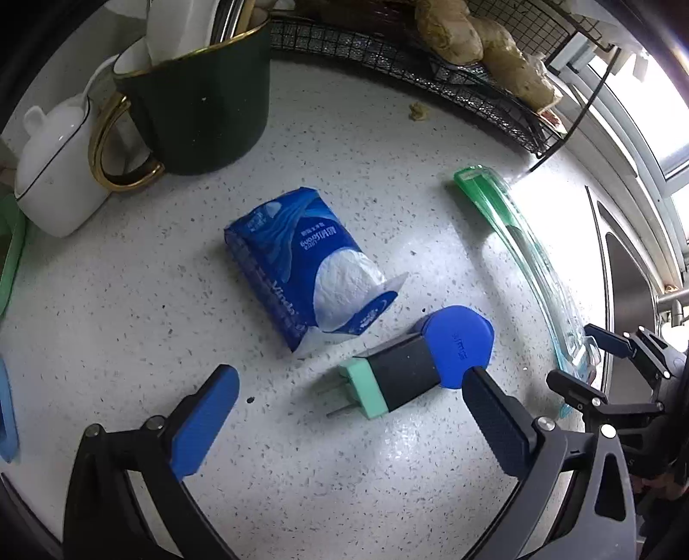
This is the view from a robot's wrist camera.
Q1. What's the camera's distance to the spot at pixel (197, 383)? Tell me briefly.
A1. 116 mm from the camera.

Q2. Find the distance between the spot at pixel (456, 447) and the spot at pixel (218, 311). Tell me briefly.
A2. Somewhere around 161 mm.

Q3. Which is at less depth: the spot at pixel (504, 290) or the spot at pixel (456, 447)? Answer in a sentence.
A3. The spot at pixel (456, 447) is closest.

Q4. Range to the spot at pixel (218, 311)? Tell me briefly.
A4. Estimated at 127 mm.

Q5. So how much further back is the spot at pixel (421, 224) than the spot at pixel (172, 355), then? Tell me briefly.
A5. 45 mm.

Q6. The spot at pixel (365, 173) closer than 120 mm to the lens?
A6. Nope

